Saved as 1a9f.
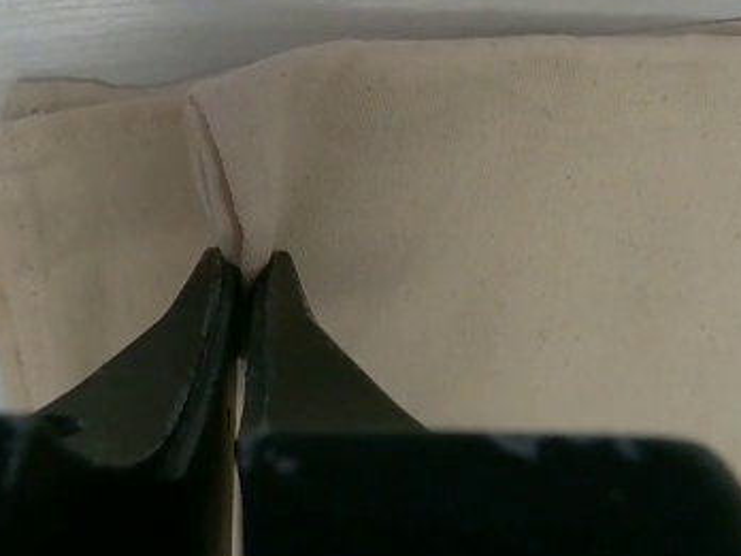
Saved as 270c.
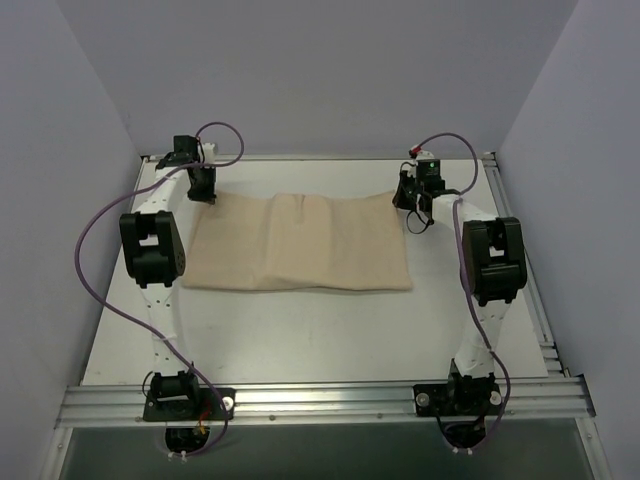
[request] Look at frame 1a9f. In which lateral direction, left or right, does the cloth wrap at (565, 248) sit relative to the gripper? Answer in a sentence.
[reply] To grasp the cloth wrap at (565, 248), the jaws have to slide right.
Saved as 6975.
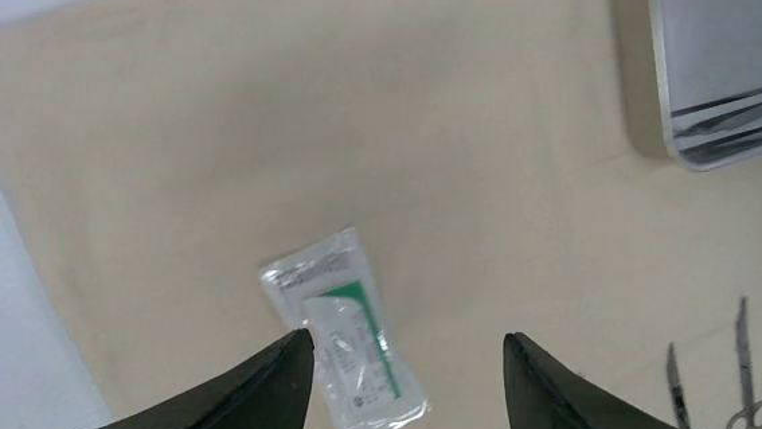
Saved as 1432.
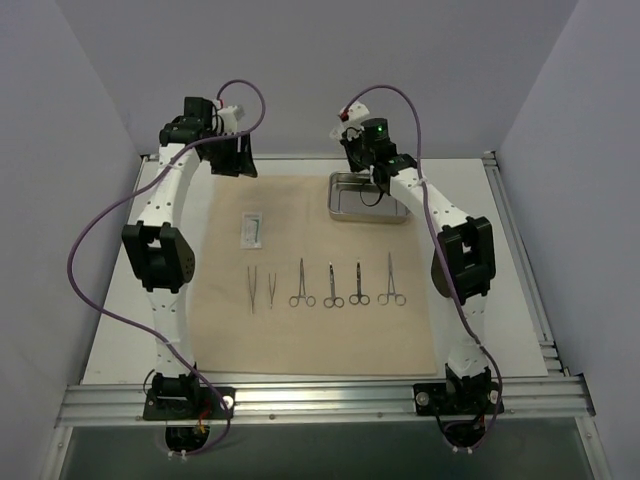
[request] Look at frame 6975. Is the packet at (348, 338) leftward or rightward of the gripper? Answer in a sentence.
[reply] For alignment with the packet at (348, 338), the direction of travel is left.
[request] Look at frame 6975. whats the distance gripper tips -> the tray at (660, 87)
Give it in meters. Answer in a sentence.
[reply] The gap between the jaw tips and the tray at (660, 87) is about 0.259 meters.
